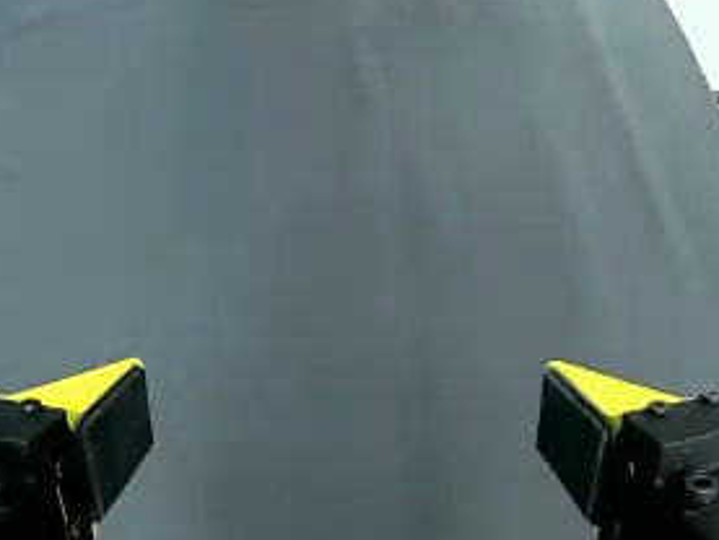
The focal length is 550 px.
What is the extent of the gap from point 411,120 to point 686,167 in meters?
0.250

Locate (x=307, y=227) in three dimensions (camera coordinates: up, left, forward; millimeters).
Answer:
(26, 32, 340)

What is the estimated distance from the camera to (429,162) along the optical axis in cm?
37.1

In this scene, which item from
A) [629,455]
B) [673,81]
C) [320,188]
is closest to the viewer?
[629,455]

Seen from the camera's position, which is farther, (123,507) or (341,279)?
(341,279)

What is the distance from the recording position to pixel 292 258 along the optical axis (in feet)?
1.087

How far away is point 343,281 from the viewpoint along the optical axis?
1.086 feet

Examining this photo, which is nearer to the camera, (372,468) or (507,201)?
(372,468)

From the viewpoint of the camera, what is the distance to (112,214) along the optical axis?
322mm

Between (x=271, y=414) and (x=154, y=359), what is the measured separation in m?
0.073

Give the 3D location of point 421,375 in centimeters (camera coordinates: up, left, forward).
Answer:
(-6.2, -3.6, 31.8)

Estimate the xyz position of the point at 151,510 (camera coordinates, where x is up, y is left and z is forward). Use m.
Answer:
(-0.137, 0.110, 0.267)

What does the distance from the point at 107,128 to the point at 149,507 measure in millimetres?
248

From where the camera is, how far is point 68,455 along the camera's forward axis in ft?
0.240

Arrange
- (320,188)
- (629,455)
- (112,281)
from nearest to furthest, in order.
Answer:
(629,455)
(112,281)
(320,188)

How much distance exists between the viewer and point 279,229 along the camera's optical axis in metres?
0.337

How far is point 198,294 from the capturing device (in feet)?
1.032

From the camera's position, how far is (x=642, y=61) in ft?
1.476

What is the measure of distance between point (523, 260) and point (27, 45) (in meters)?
0.413

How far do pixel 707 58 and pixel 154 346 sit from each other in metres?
2.071

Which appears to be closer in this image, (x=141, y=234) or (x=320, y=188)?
(x=141, y=234)

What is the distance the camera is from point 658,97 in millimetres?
435

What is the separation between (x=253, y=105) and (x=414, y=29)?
15.3 cm
